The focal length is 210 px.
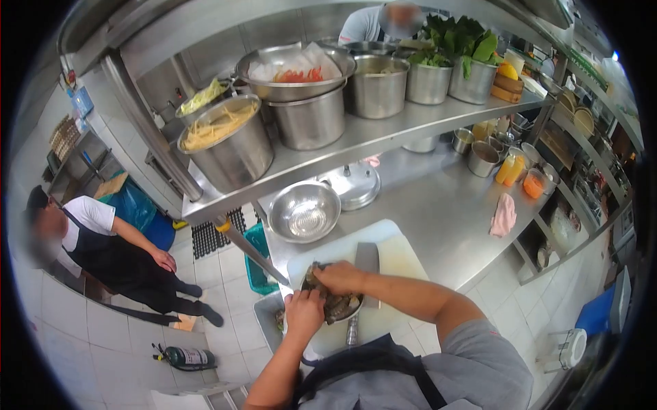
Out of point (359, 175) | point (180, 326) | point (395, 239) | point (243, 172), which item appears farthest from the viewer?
point (180, 326)

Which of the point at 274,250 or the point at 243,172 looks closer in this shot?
the point at 243,172

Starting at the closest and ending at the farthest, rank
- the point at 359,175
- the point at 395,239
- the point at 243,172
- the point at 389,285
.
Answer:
the point at 243,172
the point at 389,285
the point at 395,239
the point at 359,175

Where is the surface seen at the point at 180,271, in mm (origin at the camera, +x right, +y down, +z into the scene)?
(-1467, 685, 1618)

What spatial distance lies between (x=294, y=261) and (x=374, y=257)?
252 millimetres

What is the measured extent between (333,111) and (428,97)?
21.6 cm

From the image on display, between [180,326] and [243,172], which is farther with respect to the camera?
[180,326]

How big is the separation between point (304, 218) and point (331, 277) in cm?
31.9

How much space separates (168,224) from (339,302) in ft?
6.843

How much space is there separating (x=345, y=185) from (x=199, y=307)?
1695 millimetres

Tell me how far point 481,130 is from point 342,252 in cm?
94.8

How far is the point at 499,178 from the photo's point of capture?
757 mm

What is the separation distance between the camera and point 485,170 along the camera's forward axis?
767 millimetres

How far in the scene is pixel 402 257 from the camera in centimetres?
60.9

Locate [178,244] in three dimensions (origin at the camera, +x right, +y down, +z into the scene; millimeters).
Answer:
(-1597, 451, 1777)

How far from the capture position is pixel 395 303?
38.8cm

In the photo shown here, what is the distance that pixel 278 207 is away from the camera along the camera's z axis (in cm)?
73.0

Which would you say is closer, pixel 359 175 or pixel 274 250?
pixel 274 250

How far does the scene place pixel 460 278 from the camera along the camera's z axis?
1.942ft

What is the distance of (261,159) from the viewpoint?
0.262m

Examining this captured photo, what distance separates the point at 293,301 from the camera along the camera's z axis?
0.457m

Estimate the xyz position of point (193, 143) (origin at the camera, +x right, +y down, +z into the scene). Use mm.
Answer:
(-170, -74, 218)

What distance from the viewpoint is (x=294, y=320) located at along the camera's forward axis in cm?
41.0
